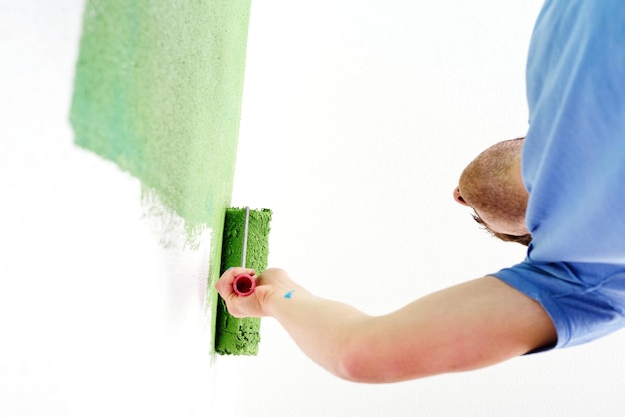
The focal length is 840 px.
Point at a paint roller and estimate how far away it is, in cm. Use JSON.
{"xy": [248, 256], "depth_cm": 136.7}
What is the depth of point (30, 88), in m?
0.628
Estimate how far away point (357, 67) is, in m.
1.810
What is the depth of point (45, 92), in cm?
64.1
